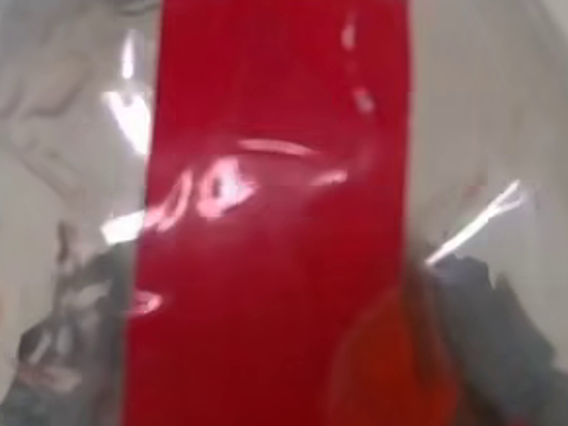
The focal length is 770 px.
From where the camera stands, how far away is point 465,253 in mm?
177

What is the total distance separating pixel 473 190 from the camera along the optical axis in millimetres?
192

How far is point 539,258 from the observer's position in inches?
6.95

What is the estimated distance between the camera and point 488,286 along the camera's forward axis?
169 mm

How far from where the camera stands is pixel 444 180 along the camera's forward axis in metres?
0.192

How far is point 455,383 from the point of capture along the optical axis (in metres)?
0.065

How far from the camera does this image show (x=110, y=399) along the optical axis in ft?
0.200

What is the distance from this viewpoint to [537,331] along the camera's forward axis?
0.522 feet

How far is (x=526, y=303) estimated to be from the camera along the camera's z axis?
0.166m
